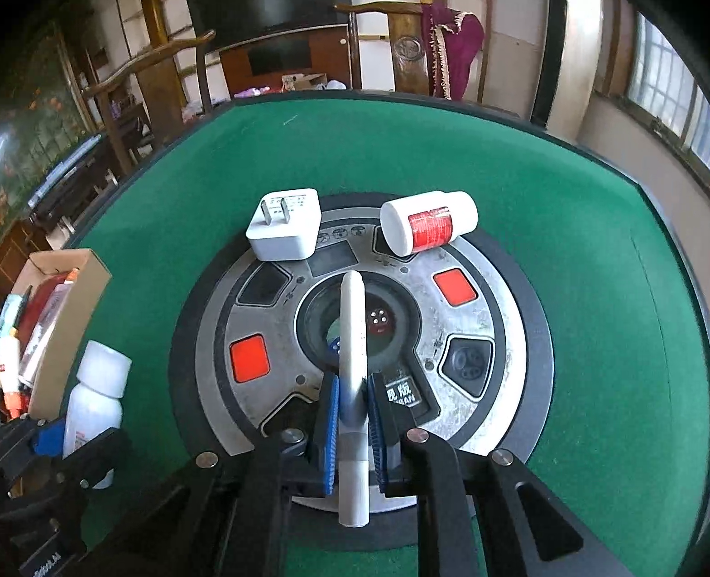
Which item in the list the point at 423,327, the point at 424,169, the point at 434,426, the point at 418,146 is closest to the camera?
the point at 434,426

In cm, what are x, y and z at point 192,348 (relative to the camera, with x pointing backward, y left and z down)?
(-14.5, 9.8, 3.5)

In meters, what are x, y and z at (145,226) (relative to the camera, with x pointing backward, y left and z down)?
(-0.229, 0.220, -0.071)

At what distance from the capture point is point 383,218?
0.549ft

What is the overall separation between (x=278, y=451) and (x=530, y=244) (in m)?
0.215

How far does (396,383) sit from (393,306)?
0.145 feet

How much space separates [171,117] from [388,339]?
3.053 feet

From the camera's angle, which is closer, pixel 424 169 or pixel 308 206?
pixel 308 206

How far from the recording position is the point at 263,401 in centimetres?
12.6

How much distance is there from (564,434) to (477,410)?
6.1cm

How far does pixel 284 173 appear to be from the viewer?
9.92 inches

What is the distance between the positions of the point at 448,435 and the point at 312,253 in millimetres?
131

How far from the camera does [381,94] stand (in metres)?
0.399

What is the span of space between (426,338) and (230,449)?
11.7 centimetres

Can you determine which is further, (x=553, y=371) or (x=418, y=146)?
(x=418, y=146)

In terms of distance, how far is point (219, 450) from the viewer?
11.1 centimetres

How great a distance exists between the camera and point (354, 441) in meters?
0.099

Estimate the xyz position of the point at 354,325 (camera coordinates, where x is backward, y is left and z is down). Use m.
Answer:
(-0.132, 0.000, 0.018)

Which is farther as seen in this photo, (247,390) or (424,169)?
(424,169)

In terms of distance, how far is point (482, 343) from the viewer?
0.457ft

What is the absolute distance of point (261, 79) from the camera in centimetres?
168.8

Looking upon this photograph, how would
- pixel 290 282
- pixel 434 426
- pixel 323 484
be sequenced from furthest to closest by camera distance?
pixel 290 282, pixel 434 426, pixel 323 484

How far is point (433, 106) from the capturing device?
14.57 inches
